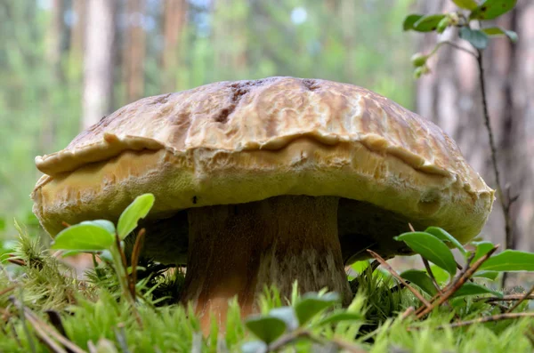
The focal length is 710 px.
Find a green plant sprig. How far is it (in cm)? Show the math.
Location: (109, 241)
Opposite edges: (51, 248), (141, 229)
Size in the image = √((141 − 51)² + (248 − 229)²) = 92 px
Physical size ≈ 3.0 cm
Distance = focal length × physical size ÷ size in the image = 710 × 3.0 ÷ 92 = 23.2 cm
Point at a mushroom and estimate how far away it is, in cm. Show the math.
Location: (267, 184)
Opposite edges: (39, 180), (491, 191)
Size in the image = √((491 − 39)² + (191 − 180)²) = 452 px
Physical size ≈ 17.1 cm
Distance = focal length × physical size ÷ size in the image = 710 × 17.1 ÷ 452 = 26.9 cm
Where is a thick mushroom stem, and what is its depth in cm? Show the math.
Location: (262, 252)
Opposite edges: (187, 268), (336, 235)
Size in the image = √((336 − 187)² + (268 − 235)²) = 153 px
Physical size ≈ 6.3 cm
Distance = focal length × physical size ÷ size in the image = 710 × 6.3 ÷ 153 = 29.2 cm
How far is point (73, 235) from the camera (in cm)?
22.9
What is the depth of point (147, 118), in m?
0.270
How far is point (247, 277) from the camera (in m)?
0.286
